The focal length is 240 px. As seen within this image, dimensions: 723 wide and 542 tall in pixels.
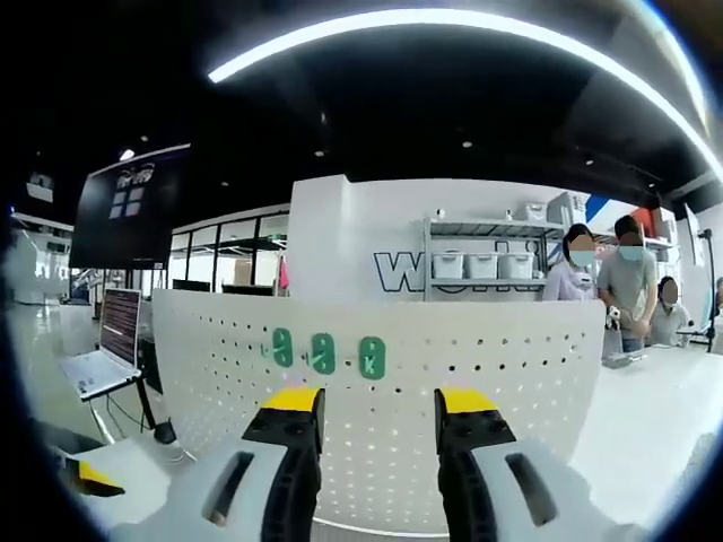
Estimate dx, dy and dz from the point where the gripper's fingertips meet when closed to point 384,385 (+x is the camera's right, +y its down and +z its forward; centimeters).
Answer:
(-0.1, 5.2, 9.4)

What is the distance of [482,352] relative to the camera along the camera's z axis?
20.5 centimetres

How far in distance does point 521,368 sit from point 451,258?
194.2cm

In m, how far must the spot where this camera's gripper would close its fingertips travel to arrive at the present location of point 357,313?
0.108

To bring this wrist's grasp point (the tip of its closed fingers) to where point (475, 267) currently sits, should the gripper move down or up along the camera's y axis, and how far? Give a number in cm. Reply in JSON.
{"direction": "up", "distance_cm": 15.6}

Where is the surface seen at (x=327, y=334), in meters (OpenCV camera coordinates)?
(-0.048, 0.057, 0.235)

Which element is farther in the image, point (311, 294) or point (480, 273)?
point (311, 294)

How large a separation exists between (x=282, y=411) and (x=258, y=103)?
8.615 ft

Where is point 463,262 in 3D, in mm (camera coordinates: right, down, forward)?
(826, -144, 2103)

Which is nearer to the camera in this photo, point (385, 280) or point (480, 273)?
point (480, 273)

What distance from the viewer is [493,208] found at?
2.540m

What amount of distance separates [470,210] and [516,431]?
9.117ft

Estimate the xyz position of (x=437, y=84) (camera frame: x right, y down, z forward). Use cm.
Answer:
(56.8, -174.0, 156.2)

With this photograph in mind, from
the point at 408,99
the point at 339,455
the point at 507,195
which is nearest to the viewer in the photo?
the point at 339,455

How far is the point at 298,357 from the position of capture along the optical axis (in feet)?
0.789

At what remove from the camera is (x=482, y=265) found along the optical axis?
2.013 metres

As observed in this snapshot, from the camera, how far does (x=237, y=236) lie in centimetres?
381.4

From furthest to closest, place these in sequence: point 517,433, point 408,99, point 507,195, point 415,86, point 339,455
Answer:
1. point 507,195
2. point 408,99
3. point 415,86
4. point 339,455
5. point 517,433

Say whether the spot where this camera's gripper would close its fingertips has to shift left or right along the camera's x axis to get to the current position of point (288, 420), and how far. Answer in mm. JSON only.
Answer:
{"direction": "left", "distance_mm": 42}

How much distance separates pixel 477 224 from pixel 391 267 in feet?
3.566

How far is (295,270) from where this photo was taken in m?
2.724

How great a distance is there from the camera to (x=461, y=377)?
0.207m

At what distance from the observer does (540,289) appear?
2.320 meters

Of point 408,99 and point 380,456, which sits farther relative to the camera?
point 408,99

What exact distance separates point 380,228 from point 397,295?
81.6cm

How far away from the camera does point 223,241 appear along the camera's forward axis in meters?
3.887

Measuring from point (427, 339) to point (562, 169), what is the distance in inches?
134.20
